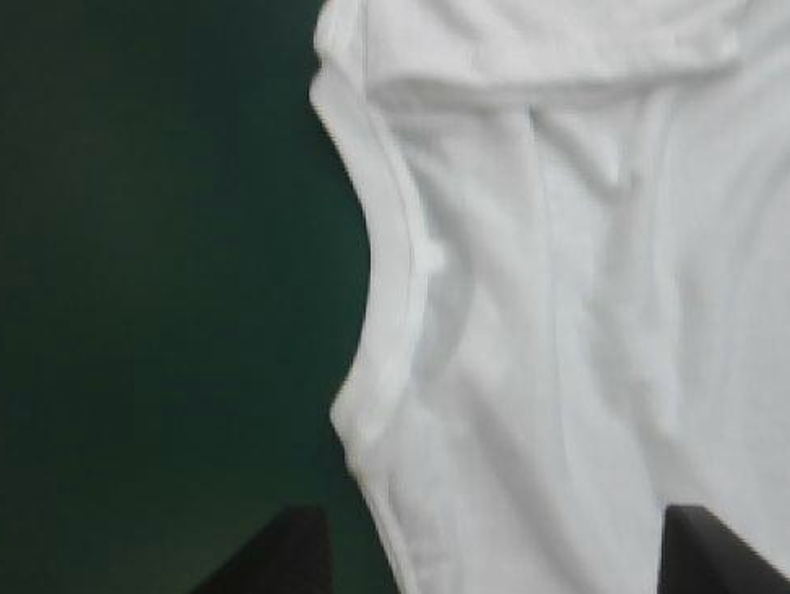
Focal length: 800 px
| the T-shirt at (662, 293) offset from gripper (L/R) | 7.3 centimeters to the right |
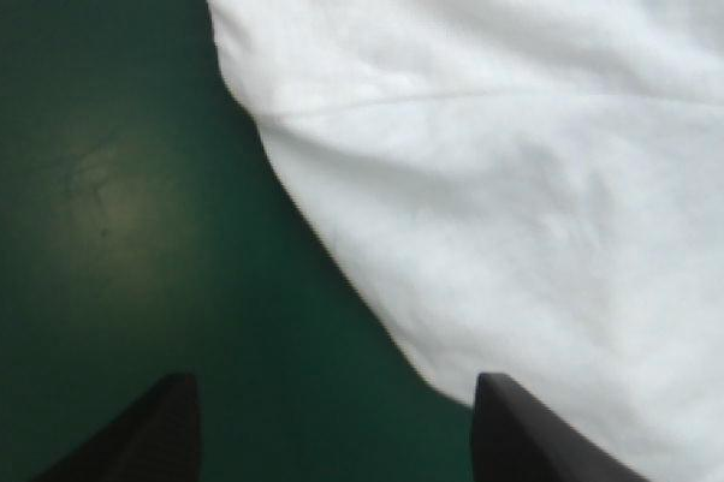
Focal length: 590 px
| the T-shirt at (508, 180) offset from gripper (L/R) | 4.7 centimeters to the right |
